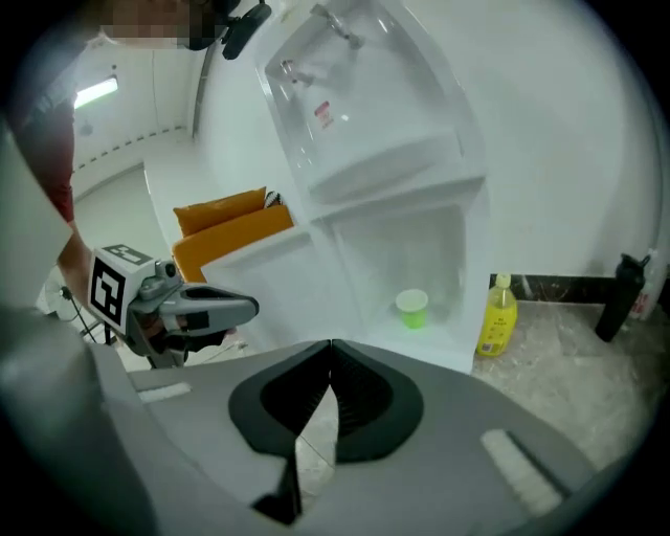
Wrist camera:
Work out how far the green cup located at (411, 307) is from the camera's viewpoint.
A) 8 cm B) 33 cm C) 16 cm D) 68 cm
B
Please report the distance between the lens and point (238, 265).
A) 9 cm B) 18 cm C) 35 cm D) 5 cm
C
What is the depth value of point (287, 205)?
A) 408 cm B) 99 cm C) 201 cm D) 827 cm
B
Estimate how far from the lens point (337, 270) is.
A) 61 cm B) 36 cm C) 102 cm D) 21 cm
B
